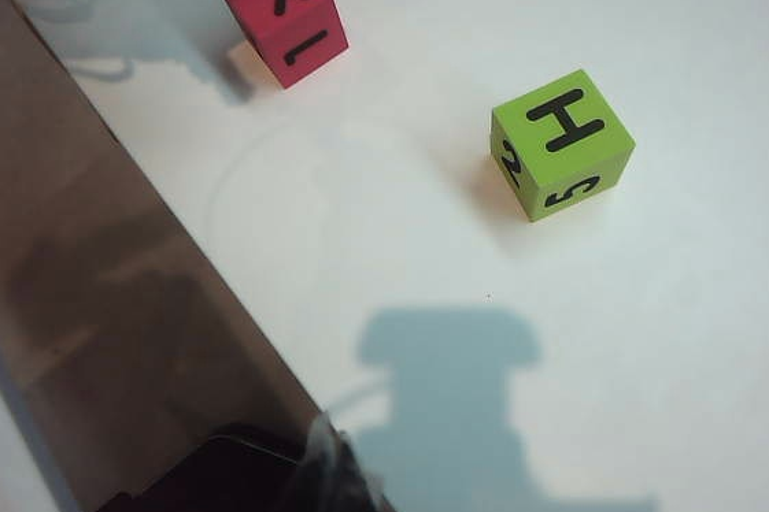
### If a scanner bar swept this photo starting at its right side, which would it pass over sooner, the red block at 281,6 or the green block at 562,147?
the green block

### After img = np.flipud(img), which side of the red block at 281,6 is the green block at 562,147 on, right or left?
right

